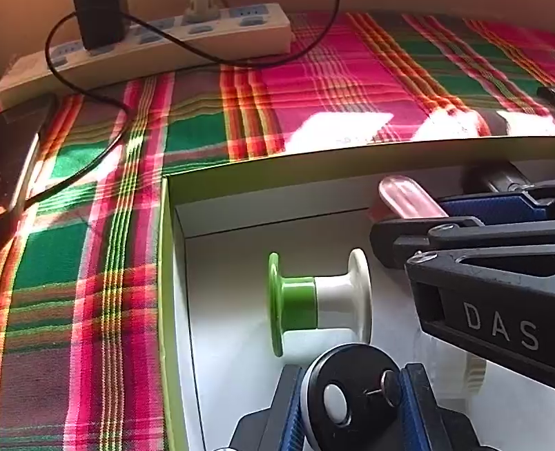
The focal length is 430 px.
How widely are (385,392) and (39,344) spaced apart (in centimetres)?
13.7

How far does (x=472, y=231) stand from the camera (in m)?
0.096

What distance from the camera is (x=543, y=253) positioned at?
0.067 metres

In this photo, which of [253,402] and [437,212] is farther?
[437,212]

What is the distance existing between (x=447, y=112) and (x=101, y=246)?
0.219 metres

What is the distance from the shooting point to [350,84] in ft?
0.921

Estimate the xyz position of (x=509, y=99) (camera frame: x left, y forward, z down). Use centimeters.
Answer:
(-17.1, 27.9, -10.1)

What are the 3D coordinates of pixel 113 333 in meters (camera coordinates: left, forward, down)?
(0.065, 0.153, 0.040)

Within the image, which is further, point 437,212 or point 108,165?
point 108,165

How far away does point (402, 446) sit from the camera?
0.333 ft

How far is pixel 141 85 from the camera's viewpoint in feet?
1.006

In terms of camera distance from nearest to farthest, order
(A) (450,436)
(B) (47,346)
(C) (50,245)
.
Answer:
(A) (450,436), (B) (47,346), (C) (50,245)

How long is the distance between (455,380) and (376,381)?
0.083 feet

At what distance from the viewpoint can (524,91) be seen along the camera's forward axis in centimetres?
29.3

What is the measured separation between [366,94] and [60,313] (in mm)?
226

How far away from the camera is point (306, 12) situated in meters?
0.416

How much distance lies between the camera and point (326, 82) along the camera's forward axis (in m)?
0.282

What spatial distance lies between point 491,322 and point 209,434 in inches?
3.75

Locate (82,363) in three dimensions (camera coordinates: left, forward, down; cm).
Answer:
(7.7, 14.6, 5.0)

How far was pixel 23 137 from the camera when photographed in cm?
24.7

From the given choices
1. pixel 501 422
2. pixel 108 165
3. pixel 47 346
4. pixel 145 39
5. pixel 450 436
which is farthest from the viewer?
pixel 145 39

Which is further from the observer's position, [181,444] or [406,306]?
[406,306]

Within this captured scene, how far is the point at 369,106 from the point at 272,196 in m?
0.125
